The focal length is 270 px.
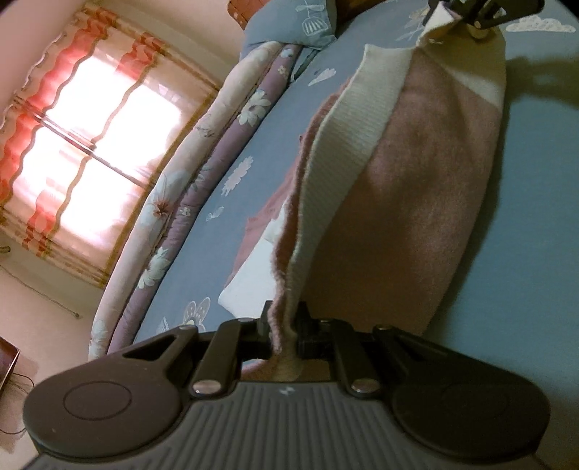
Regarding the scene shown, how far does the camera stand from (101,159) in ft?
5.917

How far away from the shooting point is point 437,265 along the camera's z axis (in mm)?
155

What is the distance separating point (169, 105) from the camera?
1959 mm

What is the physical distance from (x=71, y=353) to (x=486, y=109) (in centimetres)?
228.8

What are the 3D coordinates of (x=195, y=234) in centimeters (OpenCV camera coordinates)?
(-28.7, -3.4, 83.4)

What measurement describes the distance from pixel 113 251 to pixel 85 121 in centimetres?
119.2

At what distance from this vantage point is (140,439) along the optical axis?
1.56 inches

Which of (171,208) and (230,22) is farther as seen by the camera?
(230,22)

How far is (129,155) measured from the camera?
1.915 meters

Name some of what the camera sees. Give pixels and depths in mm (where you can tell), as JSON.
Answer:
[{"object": "blue bed sheet", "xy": [535, 231]}, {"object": "rolled floral quilt", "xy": [188, 188], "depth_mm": 917}]

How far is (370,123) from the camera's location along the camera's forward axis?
0.153 metres

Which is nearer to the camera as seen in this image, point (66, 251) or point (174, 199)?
point (174, 199)

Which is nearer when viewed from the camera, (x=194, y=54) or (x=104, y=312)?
(x=104, y=312)

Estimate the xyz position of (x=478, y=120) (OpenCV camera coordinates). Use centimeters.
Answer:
(15.9, -10.2, 16.4)

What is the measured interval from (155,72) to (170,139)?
2.165 feet

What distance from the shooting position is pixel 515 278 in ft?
0.425

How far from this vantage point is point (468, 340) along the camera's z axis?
0.140 meters

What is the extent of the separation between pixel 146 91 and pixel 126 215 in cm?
109.7
